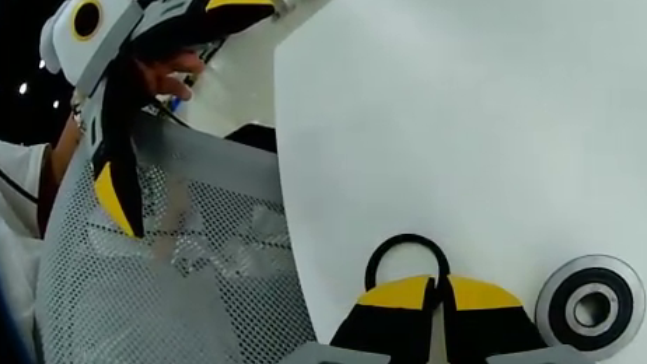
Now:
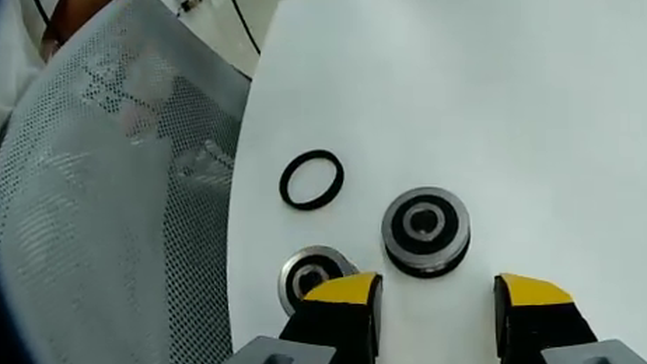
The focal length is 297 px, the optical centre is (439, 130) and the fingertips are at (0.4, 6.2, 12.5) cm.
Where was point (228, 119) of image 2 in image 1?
[268, 202]
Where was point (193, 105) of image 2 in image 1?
[220, 208]
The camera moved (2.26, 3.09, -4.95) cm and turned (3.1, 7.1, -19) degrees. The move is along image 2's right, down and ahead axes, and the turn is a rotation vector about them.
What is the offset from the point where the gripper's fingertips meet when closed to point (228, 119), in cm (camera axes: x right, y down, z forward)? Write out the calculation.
In image 1: (268, 202)
Lens distortion: too large to triangulate
Depth by eye ~ 24.3 cm
Right of the camera ~ -21.1 cm
Down from the camera ~ -1.1 cm
Offset = (right, down, depth) - fingertips = (-21.1, -1.1, 24.3) - (0.4, 6.2, 12.5) = (-21.5, -7.3, 11.8) cm
If I closed now, would that point be between the fingertips? no
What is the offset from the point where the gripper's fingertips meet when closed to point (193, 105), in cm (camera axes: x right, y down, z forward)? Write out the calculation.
In image 1: (220, 208)
Lens distortion: too large to triangulate
Depth by eye ~ 20.6 cm
Right of the camera ~ -22.9 cm
Down from the camera ~ -2.3 cm
Offset = (right, down, depth) - fingertips = (-22.9, -2.3, 20.6) - (0.4, 6.2, 12.5) = (-23.3, -8.5, 8.1) cm
If I closed now, would that point be between the fingertips? no
